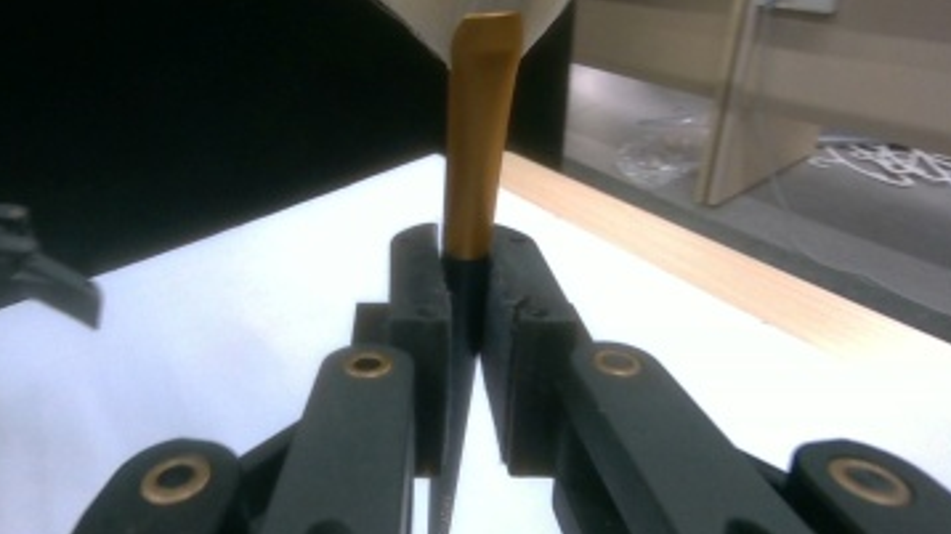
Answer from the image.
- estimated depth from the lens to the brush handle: 75 millimetres.
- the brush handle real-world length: 38 millimetres.
